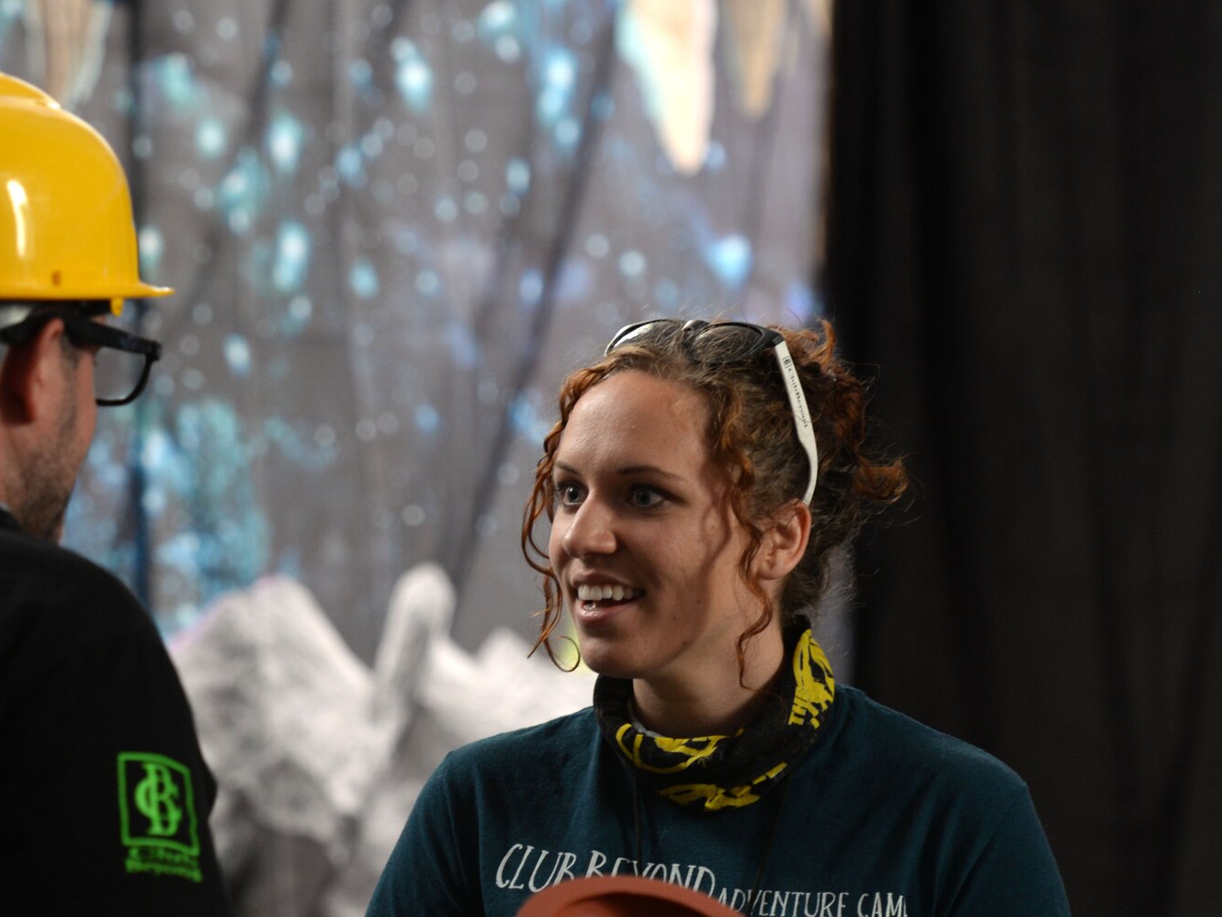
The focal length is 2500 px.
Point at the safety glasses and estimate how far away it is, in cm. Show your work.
Location: (739, 354)
Opposite edges: (638, 321), (816, 438)
Apparent size = √((816 − 638)² + (438 − 321)²) = 213 px
Real size ≈ 16.7 cm
Depth = focal length × real size ÷ apparent size = 2500 × 16.7 ÷ 213 = 196.0 cm
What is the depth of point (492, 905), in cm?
189.5
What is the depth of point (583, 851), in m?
1.88
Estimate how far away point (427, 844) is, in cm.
195.8
